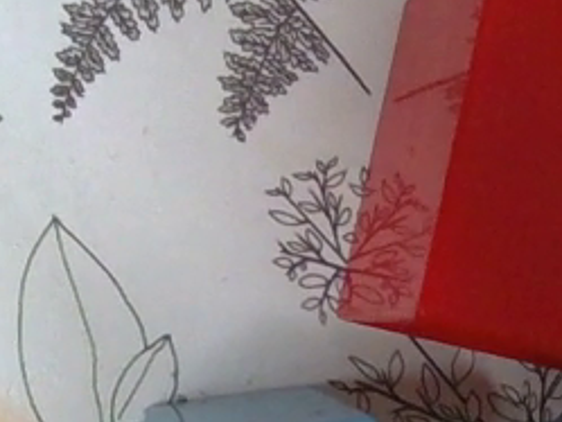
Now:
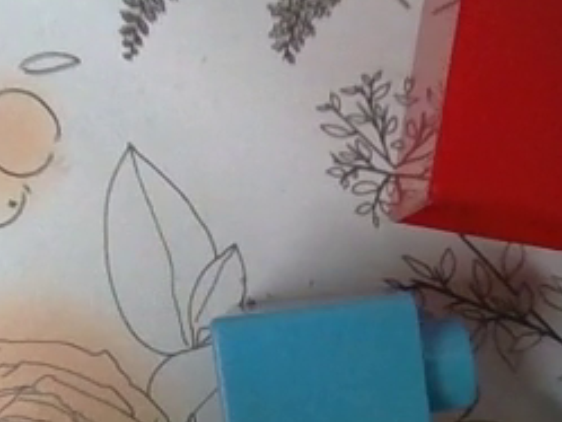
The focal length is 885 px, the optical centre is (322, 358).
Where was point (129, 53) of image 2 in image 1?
[60, 115]
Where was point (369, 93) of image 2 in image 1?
[322, 180]
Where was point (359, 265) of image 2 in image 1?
[303, 364]
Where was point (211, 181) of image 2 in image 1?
[144, 264]
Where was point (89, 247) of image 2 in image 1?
out of view
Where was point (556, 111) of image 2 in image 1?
[552, 236]
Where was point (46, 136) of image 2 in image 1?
out of view
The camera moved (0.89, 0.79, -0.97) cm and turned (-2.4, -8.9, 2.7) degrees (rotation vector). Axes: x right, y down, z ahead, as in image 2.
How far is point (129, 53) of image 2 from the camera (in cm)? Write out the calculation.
Same point in image 1: (60, 115)
Lens distortion: small
With the camera's turn undone = (60, 115) rotated by (2.4, 8.9, -2.7) degrees = (190, 93)
Shift in x = 190 − 129 = 61 px
Pixels from centre = 190 − 322 = -132 px
Depth = (focal length × move right − pixels from centre × move ahead) / shift = (885 × 0.89 − (-132) × (-0.97)) / 61 = (787.65 − 128.04) / 61 = 659.61 / 61 = 10.8 cm
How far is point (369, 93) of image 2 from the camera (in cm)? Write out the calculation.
Same point in image 1: (322, 180)
Lens distortion: small
With the camera's turn undone = (322, 180) rotated by (2.4, 8.9, -2.7) degrees = (452, 136)
Shift in x = 452 − 369 = 83 px
Pixels from centre = 452 − 322 = 130 px
Depth = (focal length × move right − pixels from centre × move ahead) / shift = (885 × 0.89 − 130 × (-0.97)) / 83 = (787.65 − (-126.1)) / 83 = 913.75 / 83 = 11.0 cm
